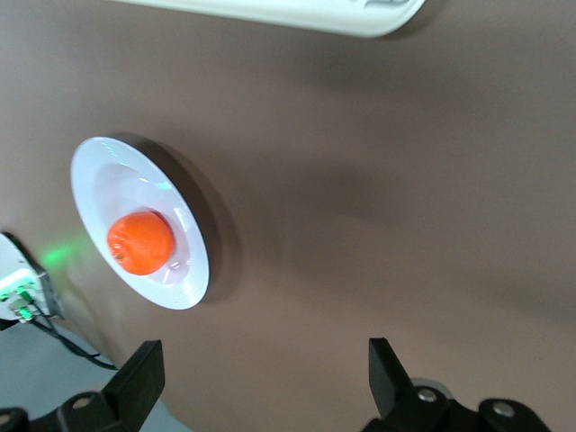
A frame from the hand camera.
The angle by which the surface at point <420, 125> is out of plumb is 90°.
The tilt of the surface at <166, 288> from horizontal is 21°.
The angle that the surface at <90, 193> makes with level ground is 24°.
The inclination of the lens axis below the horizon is 48°.
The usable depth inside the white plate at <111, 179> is 2.9 cm.
